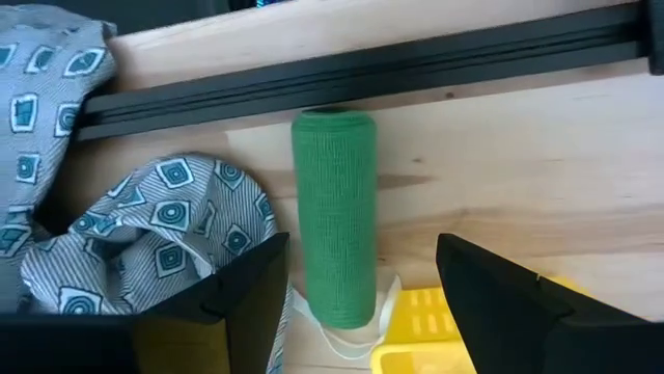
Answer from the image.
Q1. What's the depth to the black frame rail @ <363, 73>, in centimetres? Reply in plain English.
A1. In this image, the depth of the black frame rail @ <363, 73> is roughly 14.7 cm.

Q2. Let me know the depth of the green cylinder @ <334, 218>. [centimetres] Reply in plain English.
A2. The green cylinder @ <334, 218> has a depth from the camera of 15.1 cm.

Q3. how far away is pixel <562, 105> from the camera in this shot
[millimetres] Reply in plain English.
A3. Pixel <562, 105> lies at roughly 154 mm from the camera.

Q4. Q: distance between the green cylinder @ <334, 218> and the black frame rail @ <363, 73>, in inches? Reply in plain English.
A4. Straight-line distance, the green cylinder @ <334, 218> to the black frame rail @ <363, 73>: 2.6 in.

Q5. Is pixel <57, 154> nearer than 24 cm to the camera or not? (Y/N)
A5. Y

